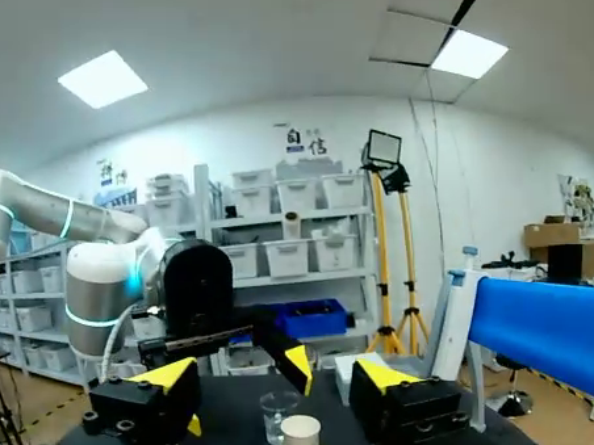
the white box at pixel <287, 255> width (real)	24.5 cm.
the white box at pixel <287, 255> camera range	177.4 cm.
